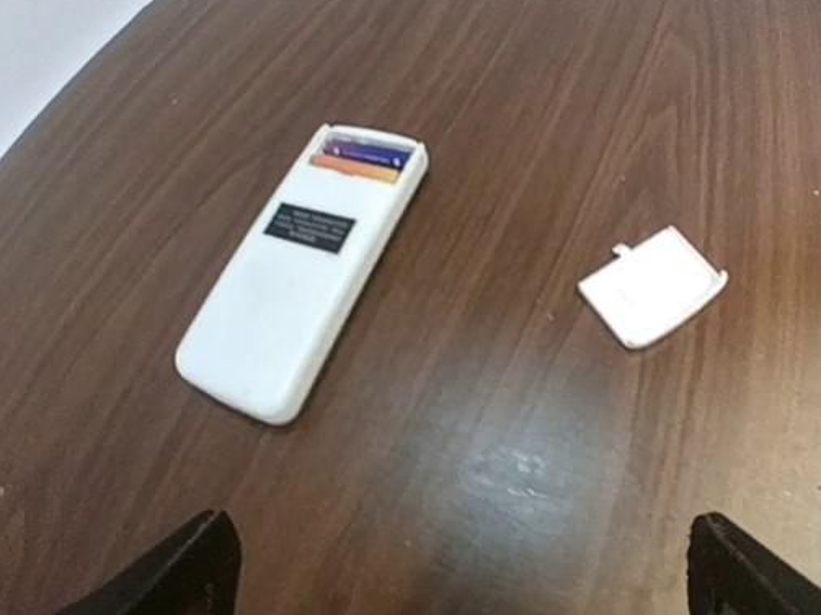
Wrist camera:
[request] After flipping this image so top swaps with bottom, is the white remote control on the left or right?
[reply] Left
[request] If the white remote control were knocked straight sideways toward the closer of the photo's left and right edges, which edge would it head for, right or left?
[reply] Left
